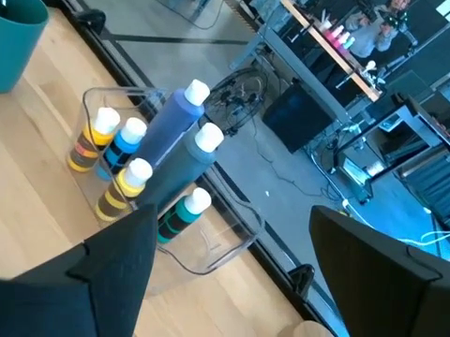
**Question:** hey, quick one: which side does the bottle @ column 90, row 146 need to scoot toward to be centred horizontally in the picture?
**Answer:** right

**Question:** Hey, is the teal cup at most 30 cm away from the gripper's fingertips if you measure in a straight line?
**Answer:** nope

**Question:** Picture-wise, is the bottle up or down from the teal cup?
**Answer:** down

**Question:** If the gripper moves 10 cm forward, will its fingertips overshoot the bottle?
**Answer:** nope

